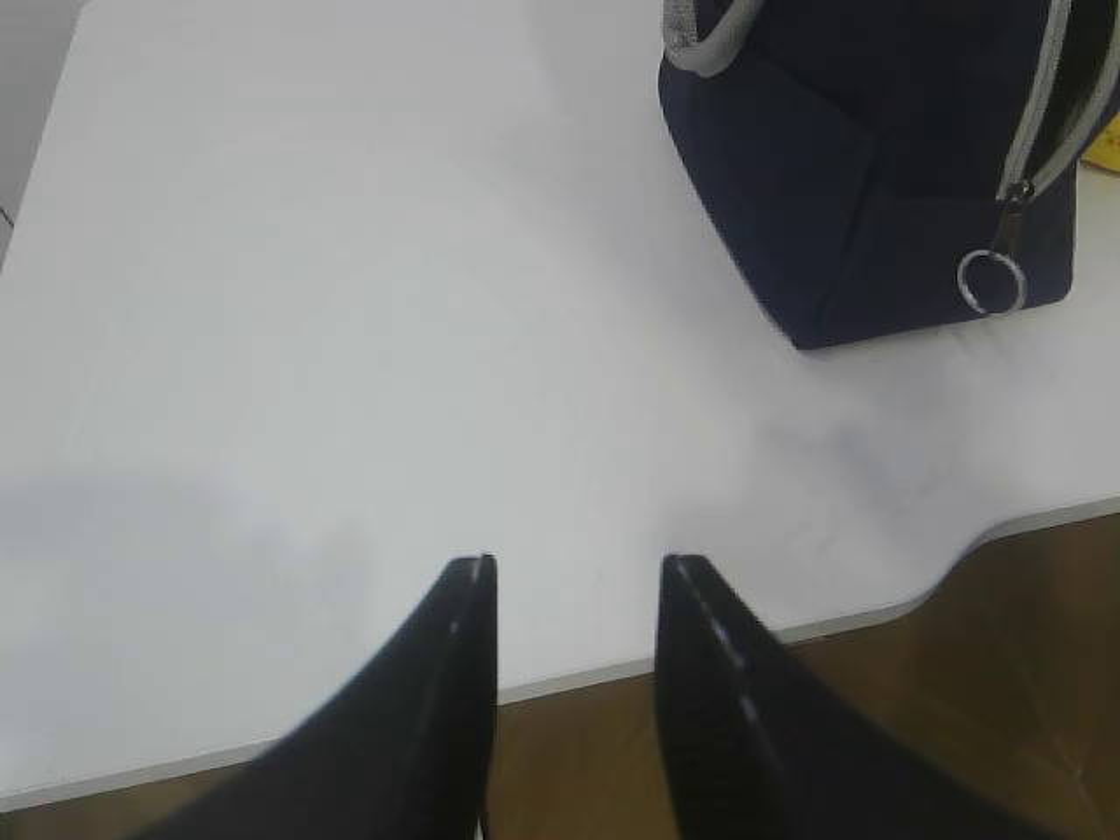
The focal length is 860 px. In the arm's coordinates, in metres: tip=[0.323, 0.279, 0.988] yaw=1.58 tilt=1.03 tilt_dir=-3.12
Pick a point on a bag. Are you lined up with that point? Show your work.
Bag: pixel (875, 160)
Going straight down, the gripper lands: below the image
Gap right in the image ~ 0.112 m
Gap up in the image ~ 0.223 m
Image right, in the arm's axes = (cos(yaw), sin(yaw)) = (cos(1.58), sin(1.58)) = (-0.009, 1.000)
Image up, in the arm's axes = (-sin(yaw), cos(yaw)) = (-1.000, -0.009)
Move = gap right * image right + gap up * image up = 0.112 * (-0.009, 1.000) + 0.223 * (-1.000, -0.009) = (-0.224, 0.110) m
Target = tip + move = (0.323, 0.279) + (-0.224, 0.110) = (0.099, 0.389) m
Length of the move = sqrt((-0.224)**2 + 0.110**2) = 0.250 m
Lined up (within 0.02 m)? 0.250 >= 0.02, so no
